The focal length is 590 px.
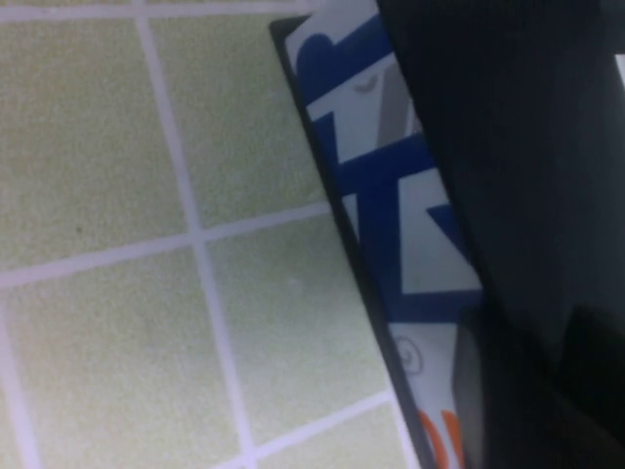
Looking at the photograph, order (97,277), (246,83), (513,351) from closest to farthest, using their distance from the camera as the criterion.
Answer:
(513,351)
(97,277)
(246,83)

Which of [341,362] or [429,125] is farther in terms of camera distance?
[341,362]

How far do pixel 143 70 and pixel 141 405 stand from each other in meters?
0.070

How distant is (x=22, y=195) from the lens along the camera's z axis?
0.369ft

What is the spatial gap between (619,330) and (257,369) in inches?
2.95

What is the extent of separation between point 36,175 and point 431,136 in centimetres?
7.6

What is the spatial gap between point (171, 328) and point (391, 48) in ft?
0.236

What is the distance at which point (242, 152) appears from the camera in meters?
0.137

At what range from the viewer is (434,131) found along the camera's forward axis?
11.4 centimetres

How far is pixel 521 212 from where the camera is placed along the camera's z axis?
11.6 cm

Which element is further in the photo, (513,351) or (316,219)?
(316,219)

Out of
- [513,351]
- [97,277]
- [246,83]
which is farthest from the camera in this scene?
[246,83]

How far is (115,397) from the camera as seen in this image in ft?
0.390

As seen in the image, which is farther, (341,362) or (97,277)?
(341,362)

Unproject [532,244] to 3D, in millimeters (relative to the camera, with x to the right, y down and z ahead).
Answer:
(43, 0, 115)

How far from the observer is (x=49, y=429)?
0.112 meters

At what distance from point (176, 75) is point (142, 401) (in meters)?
0.070

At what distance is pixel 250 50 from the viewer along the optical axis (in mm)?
141

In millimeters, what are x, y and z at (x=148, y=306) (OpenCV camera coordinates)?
(-33, 12, 122)

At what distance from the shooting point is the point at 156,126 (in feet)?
0.416

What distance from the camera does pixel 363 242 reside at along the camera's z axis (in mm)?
140

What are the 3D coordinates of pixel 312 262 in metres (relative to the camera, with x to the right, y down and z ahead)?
(0.000, 0.004, 0.145)

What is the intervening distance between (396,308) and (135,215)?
0.061 metres
